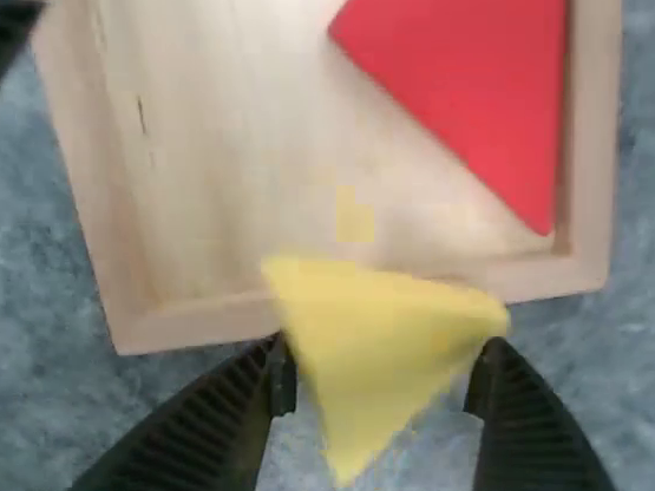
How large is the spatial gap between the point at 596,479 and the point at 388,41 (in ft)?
0.31

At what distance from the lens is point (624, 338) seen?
145 mm

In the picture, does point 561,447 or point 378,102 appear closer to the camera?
point 561,447

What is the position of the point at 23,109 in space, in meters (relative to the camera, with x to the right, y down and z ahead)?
(-0.070, -0.031, 0.124)

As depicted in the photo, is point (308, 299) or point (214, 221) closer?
point (308, 299)

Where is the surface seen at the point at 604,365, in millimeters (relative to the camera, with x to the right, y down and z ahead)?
(77, 33, 147)

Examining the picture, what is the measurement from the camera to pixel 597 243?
5.20 inches

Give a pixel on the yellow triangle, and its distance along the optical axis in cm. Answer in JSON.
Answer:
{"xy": [378, 332], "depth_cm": 10.7}

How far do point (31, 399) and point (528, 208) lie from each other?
13.9 cm

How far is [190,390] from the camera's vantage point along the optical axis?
99 mm

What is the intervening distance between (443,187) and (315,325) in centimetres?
5.2

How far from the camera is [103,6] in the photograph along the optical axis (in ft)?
0.39

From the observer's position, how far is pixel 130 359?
14.2cm

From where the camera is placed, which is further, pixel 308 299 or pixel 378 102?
pixel 378 102

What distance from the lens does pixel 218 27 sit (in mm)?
121

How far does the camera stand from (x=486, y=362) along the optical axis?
4.31 inches

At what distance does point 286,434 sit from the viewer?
14.9cm
